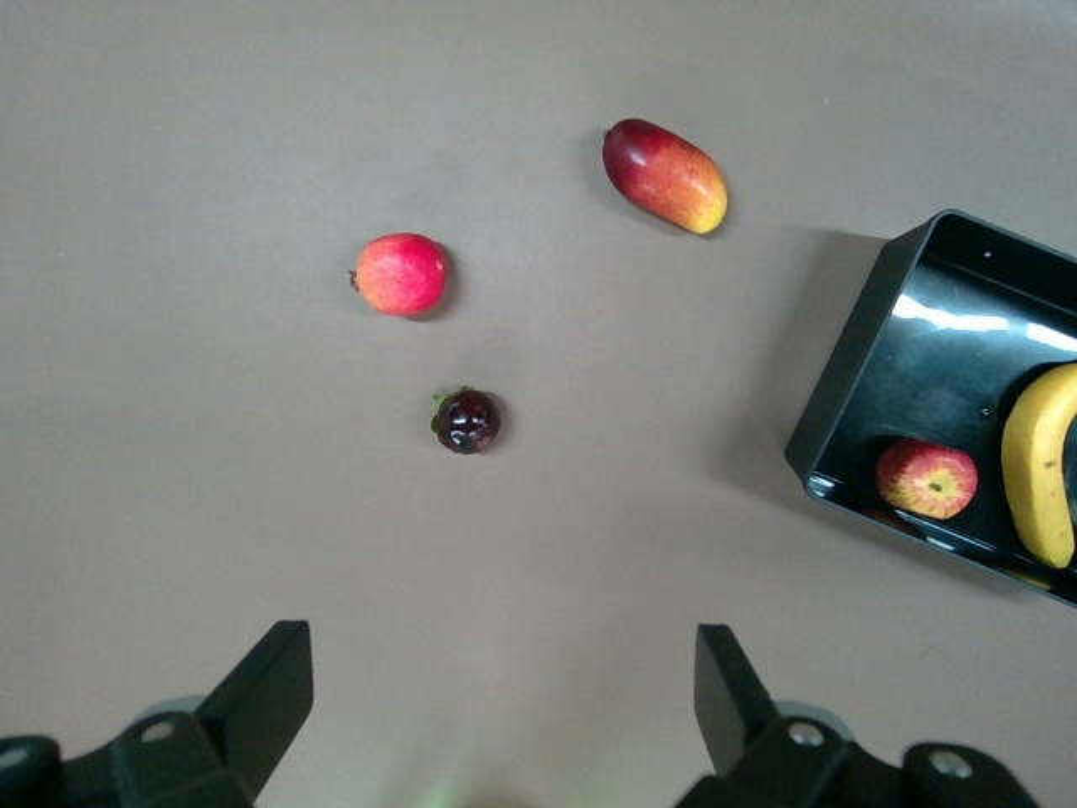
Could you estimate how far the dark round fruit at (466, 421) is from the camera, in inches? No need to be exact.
approximately 23 inches
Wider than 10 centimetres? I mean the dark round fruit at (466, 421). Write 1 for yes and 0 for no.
0
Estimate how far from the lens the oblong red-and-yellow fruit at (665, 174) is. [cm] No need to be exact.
approximately 54 centimetres
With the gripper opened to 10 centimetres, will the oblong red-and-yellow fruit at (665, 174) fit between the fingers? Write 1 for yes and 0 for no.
1
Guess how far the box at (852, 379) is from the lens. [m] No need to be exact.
approximately 0.52 metres
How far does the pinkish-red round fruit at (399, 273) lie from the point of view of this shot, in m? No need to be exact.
approximately 0.56 metres
